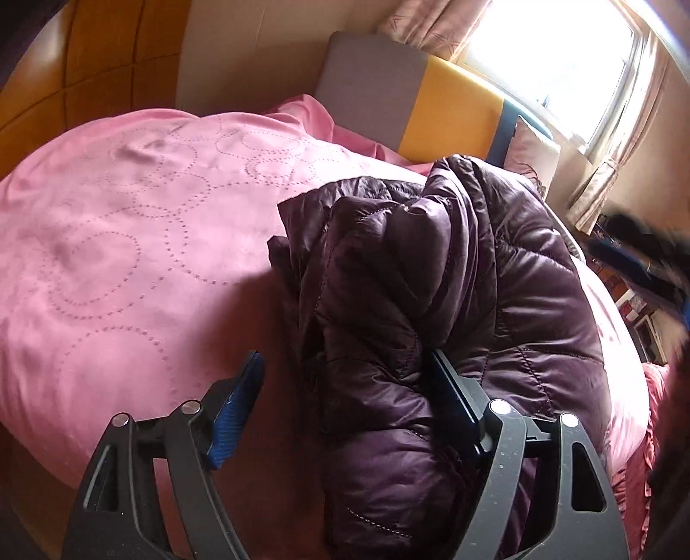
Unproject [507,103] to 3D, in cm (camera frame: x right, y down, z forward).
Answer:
(72.7, -82.8, 81.4)

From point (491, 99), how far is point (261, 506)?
135.5 cm

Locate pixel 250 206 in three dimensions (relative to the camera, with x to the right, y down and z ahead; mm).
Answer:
(-104, -88, 269)

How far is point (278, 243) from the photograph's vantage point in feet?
0.666

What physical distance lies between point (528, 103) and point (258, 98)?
56.32 inches

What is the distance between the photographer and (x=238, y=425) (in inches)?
3.25

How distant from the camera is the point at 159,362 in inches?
5.42

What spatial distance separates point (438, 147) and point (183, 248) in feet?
3.476

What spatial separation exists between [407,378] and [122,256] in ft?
0.826

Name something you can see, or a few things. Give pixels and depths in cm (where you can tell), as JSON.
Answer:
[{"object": "bright window", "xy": [561, 56]}, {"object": "pink bedspread", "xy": [130, 259], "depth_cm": 18.0}]

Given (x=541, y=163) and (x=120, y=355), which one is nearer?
(x=120, y=355)

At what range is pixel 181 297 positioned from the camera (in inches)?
6.90

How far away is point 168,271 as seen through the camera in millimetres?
186

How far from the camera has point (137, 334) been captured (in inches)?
5.61

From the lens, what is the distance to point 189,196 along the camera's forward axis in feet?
0.845

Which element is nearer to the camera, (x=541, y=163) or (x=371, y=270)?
(x=371, y=270)

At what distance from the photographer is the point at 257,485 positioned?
11.2cm

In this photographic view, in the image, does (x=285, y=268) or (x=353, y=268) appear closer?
(x=353, y=268)
